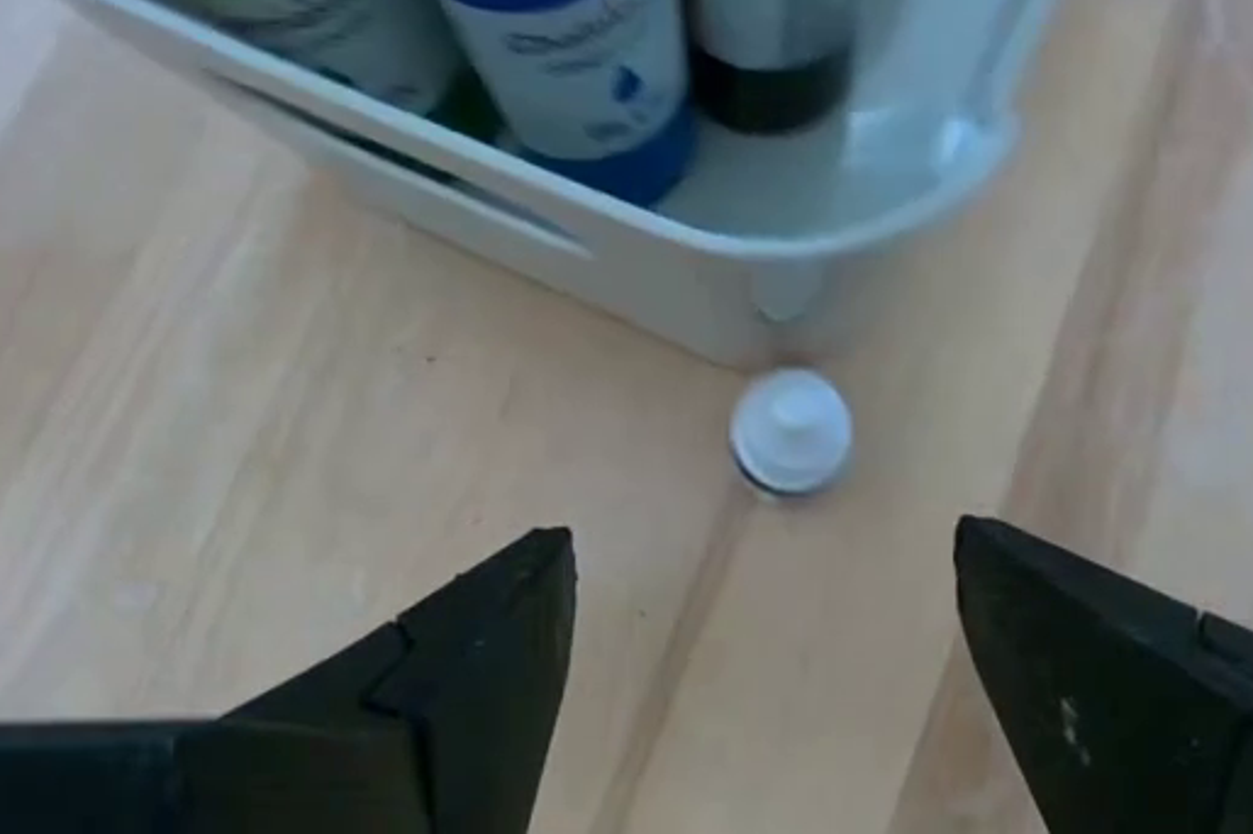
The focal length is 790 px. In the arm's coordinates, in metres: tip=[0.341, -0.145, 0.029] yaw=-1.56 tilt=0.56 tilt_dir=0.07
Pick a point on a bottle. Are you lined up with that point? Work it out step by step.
Bottle: at (569, 28)
Spot straight below the gripper: (749, 549)
Error right in the image ≈ -0.025 m
Error up in the image ≈ 0.065 m
Image right, in the arm's axes = (cos(yaw), sin(yaw)) = (cos(-1.56), sin(-1.56)) = (0.011, -1.000)
Image up, in the arm's axes = (-sin(yaw), cos(yaw)) = (1.000, 0.011)
Move = error right × image right + error up × image up = -0.025 × (0.011, -1.000) + 0.065 × (1.000, 0.011) = (0.065, 0.026) m
Target = tip + move = (0.341, -0.145) + (0.065, 0.026) = (0.406, -0.119) m
Length of the move = √(0.065² + 0.026²) = 0.070 m
Lined up (within 0.02 m)? 0.070 ≥ 0.02, so no
